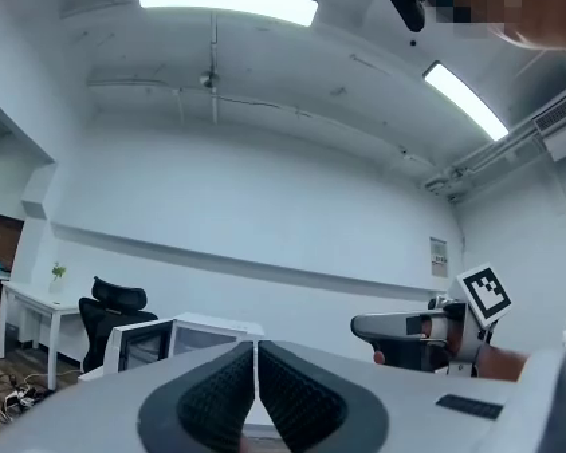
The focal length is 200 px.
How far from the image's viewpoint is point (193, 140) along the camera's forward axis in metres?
2.137

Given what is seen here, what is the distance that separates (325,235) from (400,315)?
2020mm

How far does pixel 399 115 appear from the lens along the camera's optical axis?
2208mm

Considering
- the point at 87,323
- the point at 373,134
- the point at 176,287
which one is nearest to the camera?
the point at 87,323

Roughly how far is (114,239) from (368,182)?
10.025 feet

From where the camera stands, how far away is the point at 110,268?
1607mm

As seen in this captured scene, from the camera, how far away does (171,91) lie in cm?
188.6

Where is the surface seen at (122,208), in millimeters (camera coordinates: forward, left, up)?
(1697, 1627, 219)

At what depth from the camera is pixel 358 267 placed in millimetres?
2191

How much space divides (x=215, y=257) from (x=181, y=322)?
120.3 cm

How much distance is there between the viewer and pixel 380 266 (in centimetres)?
227.7

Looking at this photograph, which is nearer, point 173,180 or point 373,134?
point 173,180

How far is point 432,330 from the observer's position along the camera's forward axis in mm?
178

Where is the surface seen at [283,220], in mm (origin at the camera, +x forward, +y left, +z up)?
(2111, -8, 64)

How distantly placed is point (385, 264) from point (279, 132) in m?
2.066

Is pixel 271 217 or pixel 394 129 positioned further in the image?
pixel 394 129

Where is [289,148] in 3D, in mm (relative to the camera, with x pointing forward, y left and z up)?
(2431, -87, 962)

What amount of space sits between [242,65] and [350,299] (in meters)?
2.798

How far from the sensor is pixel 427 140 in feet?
7.968

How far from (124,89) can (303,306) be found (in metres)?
3.288

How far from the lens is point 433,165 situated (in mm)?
2482

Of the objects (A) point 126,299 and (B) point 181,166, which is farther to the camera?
(B) point 181,166

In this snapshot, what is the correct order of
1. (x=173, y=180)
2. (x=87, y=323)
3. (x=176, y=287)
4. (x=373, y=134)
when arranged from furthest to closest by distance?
(x=373, y=134) > (x=173, y=180) > (x=176, y=287) > (x=87, y=323)
